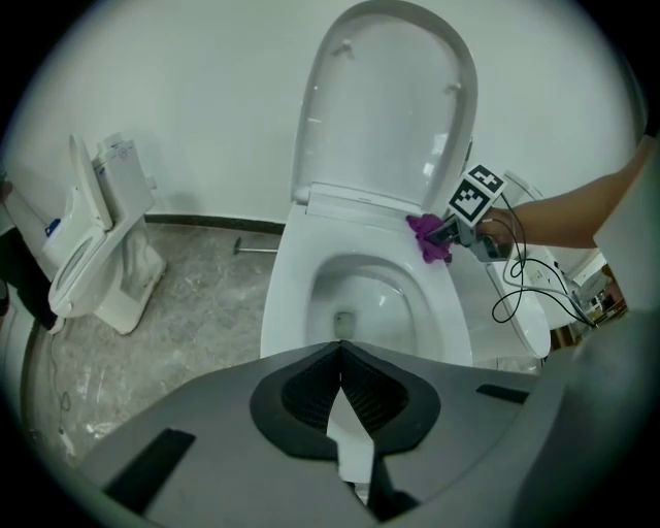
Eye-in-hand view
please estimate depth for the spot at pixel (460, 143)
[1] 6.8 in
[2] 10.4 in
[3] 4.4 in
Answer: [2] 10.4 in
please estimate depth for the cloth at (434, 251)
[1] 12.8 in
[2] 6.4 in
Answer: [1] 12.8 in
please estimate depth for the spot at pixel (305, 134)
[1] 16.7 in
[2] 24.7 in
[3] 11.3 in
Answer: [3] 11.3 in
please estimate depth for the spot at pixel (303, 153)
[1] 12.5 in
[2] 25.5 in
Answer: [1] 12.5 in
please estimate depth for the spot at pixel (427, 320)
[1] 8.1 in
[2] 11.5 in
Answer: [2] 11.5 in
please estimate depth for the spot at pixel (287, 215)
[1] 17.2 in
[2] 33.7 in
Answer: [2] 33.7 in
